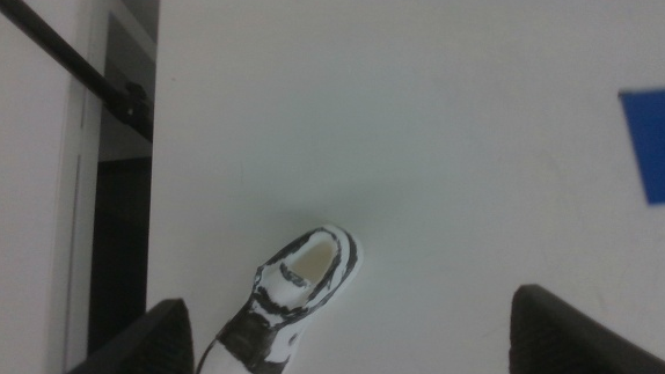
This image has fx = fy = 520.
At what distance from the camera does the shoe at 277,317 appear?
[A] 6.6 inches [B] 13.5 inches
[B]

I'm trying to tell which is farther from the camera, the spot at 277,50 or the spot at 542,192.
[A] the spot at 277,50 [B] the spot at 542,192
[A]

i need the depth for the spot at 498,236
[A] 15.7 inches [B] 26.7 inches
[A]

I'm checking: the spot at 540,350 further than 7 inches from the camera?
[A] Yes [B] No
[B]

What distance is there between the spot at 277,50 and the shoe at 277,317?
[A] 21.4 inches [B] 10.2 inches
[B]

What is the distance between the spot at 540,350 and the spot at 498,236, measured point to point?
[A] 17.8 inches [B] 12.2 inches [C] 8.3 inches
[B]

